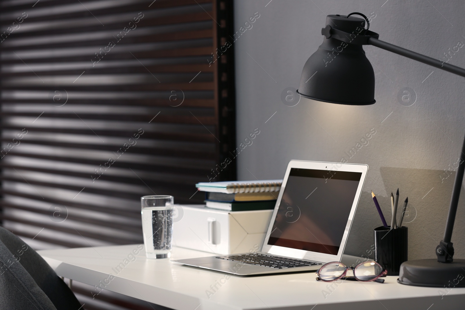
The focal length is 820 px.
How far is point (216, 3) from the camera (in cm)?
216.7
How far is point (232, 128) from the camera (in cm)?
221.3
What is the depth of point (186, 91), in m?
2.259
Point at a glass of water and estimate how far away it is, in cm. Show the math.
Pixel: (157, 225)
Endpoints: (157, 195), (158, 258)
Apparent size = √((158 - 157)² + (258 - 195)²) = 63 px
Real size ≈ 13.9 cm
Distance from the camera = focal length × real size / apparent size = 820 × 13.9 / 63 = 180.9 cm
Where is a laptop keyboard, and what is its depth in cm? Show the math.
Pixel: (268, 260)
Endpoints: (216, 256), (320, 264)
Apparent size = √((320 - 216)² + (264 - 256)²) = 104 px
Real size ≈ 21.5 cm
Distance from the camera = focal length × real size / apparent size = 820 × 21.5 / 104 = 169.5 cm
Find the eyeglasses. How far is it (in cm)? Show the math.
Pixel: (351, 272)
Endpoints: (316, 272), (387, 272)
Apparent size = 387 - 316 = 71 px
Real size ≈ 13.3 cm
Distance from the camera = focal length × real size / apparent size = 820 × 13.3 / 71 = 153.6 cm
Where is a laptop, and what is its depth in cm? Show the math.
Pixel: (300, 221)
Endpoints: (232, 273), (367, 167)
Apparent size = √((367 - 232)² + (273 - 167)²) = 172 px
Real size ≈ 36.4 cm
Distance from the camera = focal length × real size / apparent size = 820 × 36.4 / 172 = 173.5 cm
